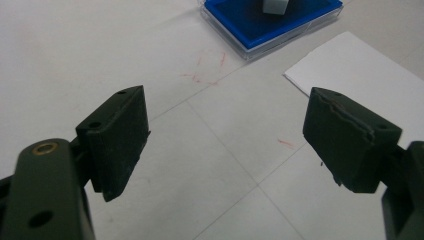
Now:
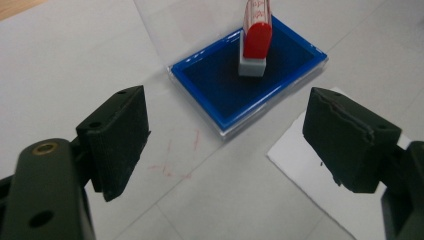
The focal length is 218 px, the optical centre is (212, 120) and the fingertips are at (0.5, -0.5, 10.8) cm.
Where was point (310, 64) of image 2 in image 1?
[327, 9]
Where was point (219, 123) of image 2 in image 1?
[245, 43]
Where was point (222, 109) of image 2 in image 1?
[248, 34]
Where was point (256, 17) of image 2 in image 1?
out of view
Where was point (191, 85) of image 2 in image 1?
[221, 15]
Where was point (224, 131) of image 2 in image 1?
[249, 49]
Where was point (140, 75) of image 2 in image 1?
[174, 11]
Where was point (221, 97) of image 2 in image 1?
[247, 26]
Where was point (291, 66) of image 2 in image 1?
[309, 9]
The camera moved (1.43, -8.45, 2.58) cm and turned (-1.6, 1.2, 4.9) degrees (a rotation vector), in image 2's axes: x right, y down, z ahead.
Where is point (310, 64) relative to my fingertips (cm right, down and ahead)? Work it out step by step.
Match in image 1: (327, 9)
Lens distortion: small
Without the rotation = (327, 9) rotated by (1.6, -1.2, -4.9) degrees = (313, -7)
Shift in y = -7 - 64 = -71 px
Pixels from centre = -7 - 120 = -127 px
Depth = (focal length × move down - pixels from centre × move ahead) / shift = (218 × (-8.45) - (-127) × 2.58) / (-71) = (-1842.1 - (-327.66)) / (-71) = -1514.44 / (-71) = 21.3 cm
Right of the camera = (x - centre x) × depth / focal length = (310 - 212) × 21.3 / 218 = 9.6 cm
Down from the camera = (y - centre y) × depth / focal length = (64 - 120) × 21.3 / 218 = -5.5 cm
Offset = (right, down, depth) - fingertips = (9.6, -5.5, 21.3) - (0.5, -0.5, 10.8) = (9.1, -5.0, 10.5) cm
Between the fingers? no
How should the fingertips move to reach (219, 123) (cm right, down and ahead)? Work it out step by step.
Match in image 1: (245, 43)
Lens distortion: small
Without the rotation = (245, 43) rotated by (1.6, -1.2, -4.9) degrees = (234, 34)
Shift in y = 34 - 123 = -89 px
Pixels from centre = 34 - 120 = -86 px
Depth = (focal length × move down - pixels from centre × move ahead) / shift = (218 × (-8.45) - (-86) × 2.58) / (-89) = (-1842.1 - (-221.88)) / (-89) = -1620.22 / (-89) = 18.2 cm
Right of the camera = (x - centre x) × depth / focal length = (219 - 212) × 18.2 / 218 = 0.6 cm
Down from the camera = (y - centre y) × depth / focal length = (123 - 120) × 18.2 / 218 = 0.3 cm
Offset = (right, down, depth) - fingertips = (0.6, 0.3, 18.2) - (0.5, -0.5, 10.8) = (0.1, 0.8, 7.4) cm
Between the fingers? no
